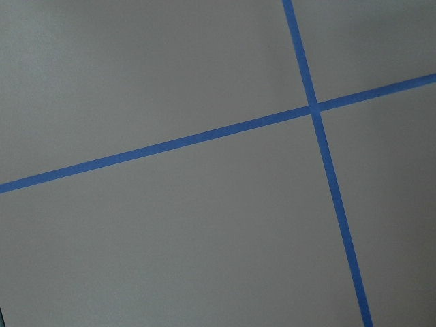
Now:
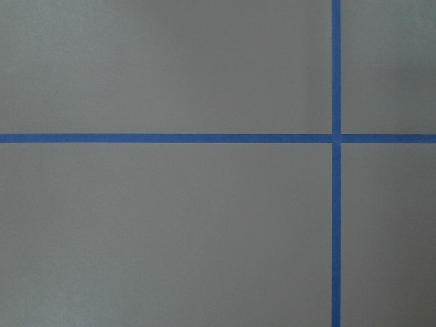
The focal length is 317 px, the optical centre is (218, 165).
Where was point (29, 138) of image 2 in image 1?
[15, 185]
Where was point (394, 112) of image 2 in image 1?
[365, 68]
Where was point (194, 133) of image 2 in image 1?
[173, 139]
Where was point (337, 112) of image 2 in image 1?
[308, 82]
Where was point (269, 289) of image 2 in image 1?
[286, 272]
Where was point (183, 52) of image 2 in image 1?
[142, 62]
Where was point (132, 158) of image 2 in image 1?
[119, 179]
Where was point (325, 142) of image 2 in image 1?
[304, 114]
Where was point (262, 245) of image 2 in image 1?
[268, 231]
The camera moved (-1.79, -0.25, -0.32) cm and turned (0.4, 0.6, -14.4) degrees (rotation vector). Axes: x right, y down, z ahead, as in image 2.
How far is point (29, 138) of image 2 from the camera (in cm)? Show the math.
Match in image 1: (15, 185)
Lens distortion: small
With the camera's turn undone = (15, 185) rotated by (-0.4, -0.6, 14.4) degrees = (11, 135)
Disparity in x = 11 - 29 = -18 px
Pixels from centre = 11 - 218 = -207 px
Depth = (focal length · move right - pixels from centre · move ahead) / disparity = (317 · (-1.79) - (-207) · (-0.32)) / (-18) = (-567.43 - 66.24) / (-18) = -633.67 / (-18) = 35.2 cm
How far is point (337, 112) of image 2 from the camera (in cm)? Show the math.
Match in image 1: (308, 82)
Lens distortion: small
With the camera's turn undone = (308, 82) rotated by (-0.4, -0.6, 14.4) degrees = (322, 109)
Disparity in x = 322 - 337 = -15 px
Pixels from centre = 322 - 218 = 104 px
Depth = (focal length · move right - pixels from centre · move ahead) / disparity = (317 · (-1.79) - 104 · (-0.32)) / (-15) = (-567.43 - (-33.28)) / (-15) = -534.15 / (-15) = 35.6 cm
